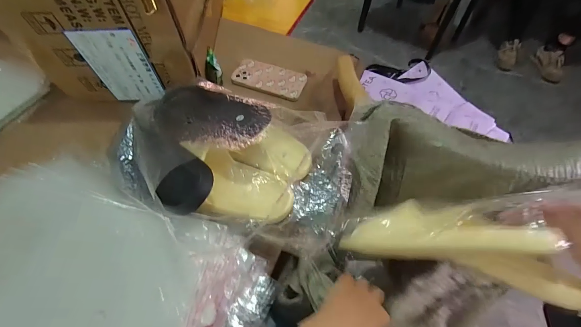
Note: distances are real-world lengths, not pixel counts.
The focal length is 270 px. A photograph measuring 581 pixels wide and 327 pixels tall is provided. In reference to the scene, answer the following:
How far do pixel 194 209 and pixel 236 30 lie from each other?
1.708ft

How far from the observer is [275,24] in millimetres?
862

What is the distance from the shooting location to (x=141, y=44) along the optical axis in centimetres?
45.9

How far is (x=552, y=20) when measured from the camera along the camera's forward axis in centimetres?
137.3

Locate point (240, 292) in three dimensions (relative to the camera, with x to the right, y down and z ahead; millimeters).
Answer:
(-71, 184, 390)

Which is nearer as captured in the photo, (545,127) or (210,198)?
(210,198)

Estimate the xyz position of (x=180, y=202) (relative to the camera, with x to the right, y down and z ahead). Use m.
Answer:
(-0.147, 0.052, 0.367)

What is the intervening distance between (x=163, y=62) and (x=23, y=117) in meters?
0.325

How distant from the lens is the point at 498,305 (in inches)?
35.01

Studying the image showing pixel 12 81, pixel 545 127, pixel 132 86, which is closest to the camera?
pixel 132 86

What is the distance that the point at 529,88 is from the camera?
4.293 ft

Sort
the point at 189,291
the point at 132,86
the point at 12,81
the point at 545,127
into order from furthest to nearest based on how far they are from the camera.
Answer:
the point at 545,127, the point at 12,81, the point at 132,86, the point at 189,291

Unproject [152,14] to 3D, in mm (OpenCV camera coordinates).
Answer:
(-208, -224, 412)

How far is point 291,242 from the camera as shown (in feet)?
1.455

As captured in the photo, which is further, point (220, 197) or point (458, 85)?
point (458, 85)

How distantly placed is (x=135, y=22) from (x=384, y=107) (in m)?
0.427

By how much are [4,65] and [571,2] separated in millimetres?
2179

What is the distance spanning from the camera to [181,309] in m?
0.352

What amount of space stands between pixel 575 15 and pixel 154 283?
2024mm

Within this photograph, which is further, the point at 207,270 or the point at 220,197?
the point at 220,197

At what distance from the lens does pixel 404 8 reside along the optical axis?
172.2 centimetres

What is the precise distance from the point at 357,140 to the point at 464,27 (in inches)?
62.18

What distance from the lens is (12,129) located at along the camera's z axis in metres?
0.534
